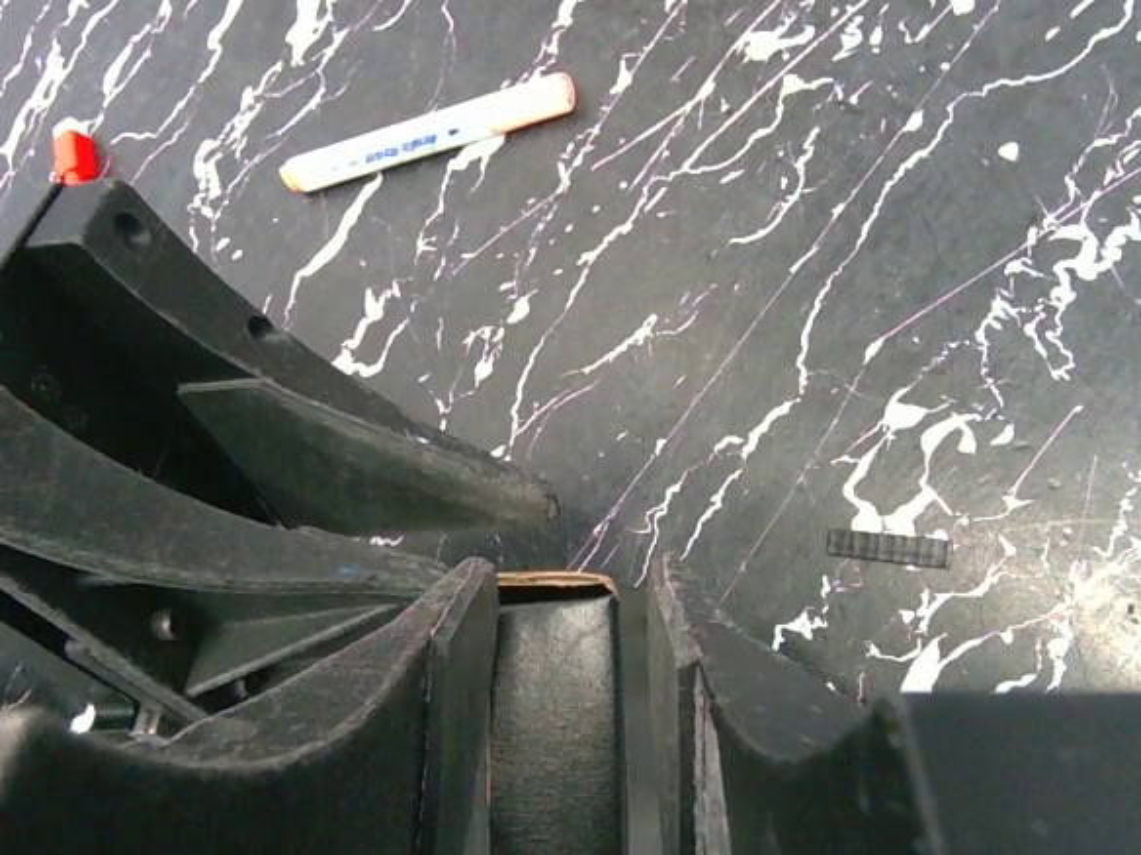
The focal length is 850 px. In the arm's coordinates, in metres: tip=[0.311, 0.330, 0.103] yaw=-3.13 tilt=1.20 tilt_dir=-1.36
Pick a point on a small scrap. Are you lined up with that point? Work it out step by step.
Small scrap: at (882, 547)
Going straight down, the gripper lands at: (588, 583)
Gap right in the image ≈ 0.042 m
Gap up in the image ≈ 0.017 m
Image right, in the arm's axes = (cos(yaw), sin(yaw)) = (cos(-3.13), sin(-3.13)) = (-1.000, -0.012)
Image up, in the arm's axes = (-sin(yaw), cos(yaw)) = (0.012, -1.000)
Move = gap right * image right + gap up * image up = 0.042 * (-1.000, -0.012) + 0.017 * (0.012, -1.000) = (-0.042, -0.018) m
Goal = tip + move = (0.311, 0.330) + (-0.042, -0.018) = (0.269, 0.312) m
Distance to move = sqrt((-0.042)^2 + (-0.018)^2) = 0.046 m
Lined up (within 0.02 m)? 0.046 >= 0.02, so no
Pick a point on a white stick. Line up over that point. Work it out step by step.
White stick: at (532, 102)
Going straight down, the gripper lands at: (588, 583)
Gap right in the image ≈ -0.053 m
Gap up in the image ≈ 0.173 m
Image right, in the arm's axes = (cos(yaw), sin(yaw)) = (cos(-3.13), sin(-3.13)) = (-1.000, -0.012)
Image up, in the arm's axes = (-sin(yaw), cos(yaw)) = (0.012, -1.000)
Move = gap right * image right + gap up * image up = -0.053 * (-1.000, -0.012) + 0.173 * (0.012, -1.000) = (0.055, -0.172) m
Goal = tip + move = (0.311, 0.330) + (0.055, -0.172) = (0.366, 0.158) m
Distance to move = sqrt(0.055^2 + (-0.172)^2) = 0.181 m
Already lined up (within 0.02 m)? 0.181 >= 0.02, so no
